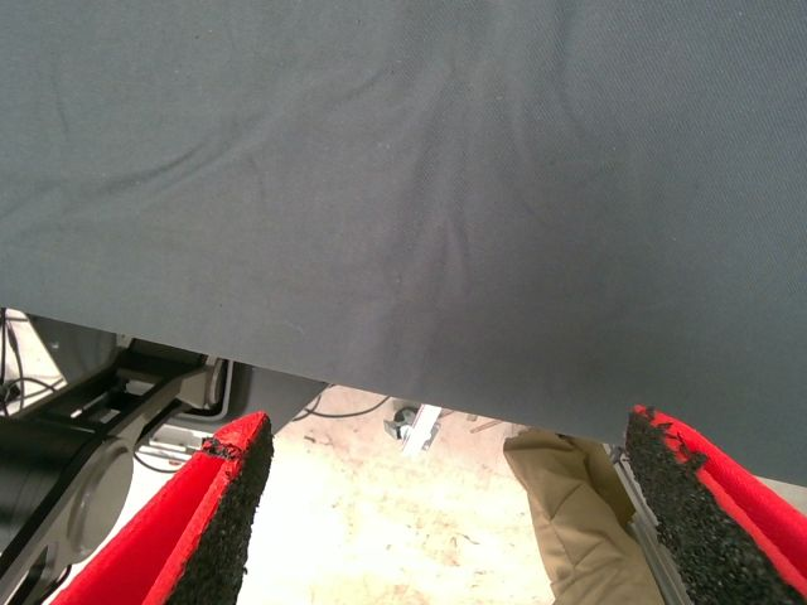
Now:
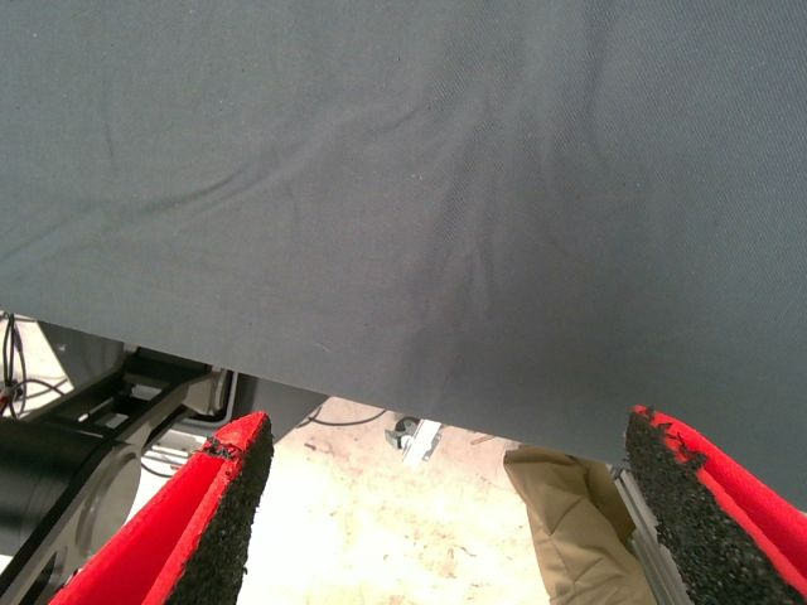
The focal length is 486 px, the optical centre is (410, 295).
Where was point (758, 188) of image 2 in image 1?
[739, 148]
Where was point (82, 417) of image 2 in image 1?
[75, 414]
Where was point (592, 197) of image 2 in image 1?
[566, 162]
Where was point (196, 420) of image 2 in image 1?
[191, 414]
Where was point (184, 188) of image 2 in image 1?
[144, 164]
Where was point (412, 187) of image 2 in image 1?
[380, 156]
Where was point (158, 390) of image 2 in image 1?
[151, 384]
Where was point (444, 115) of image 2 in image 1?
[409, 79]
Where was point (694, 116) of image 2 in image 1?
[669, 73]
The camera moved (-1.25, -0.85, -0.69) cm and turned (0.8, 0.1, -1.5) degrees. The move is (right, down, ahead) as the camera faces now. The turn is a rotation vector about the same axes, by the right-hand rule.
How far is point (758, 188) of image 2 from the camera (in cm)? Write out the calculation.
Match in image 1: (739, 148)
Lens distortion: small
Without the rotation = (739, 148) rotated by (-0.8, -0.1, 1.5) degrees = (740, 164)
Parallax in y = 164 - 188 = -24 px
Pixels from centre = 164 - 295 = -131 px
Depth = (focal length * move down - pixels from centre * move ahead) / parallax = (486 * (-0.85) - (-131) * (-0.69)) / (-24) = (-413.1 - 90.39) / (-24) = -503.49 / (-24) = 21.0 cm
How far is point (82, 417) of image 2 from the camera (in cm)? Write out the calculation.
Match in image 1: (75, 414)
Lens distortion: small
Without the rotation = (75, 414) rotated by (-0.8, -0.1, 1.5) degrees = (69, 412)
Parallax in x = 69 - 82 = -13 px
Pixels from centre = 69 - 410 = -341 px
Depth = (focal length * move right - pixels from centre * move ahead) / parallax = (486 * (-1.25) - (-341) * (-0.69)) / (-13) = (-607.5 - 235.29) / (-13) = -842.79 / (-13) = 64.8 cm
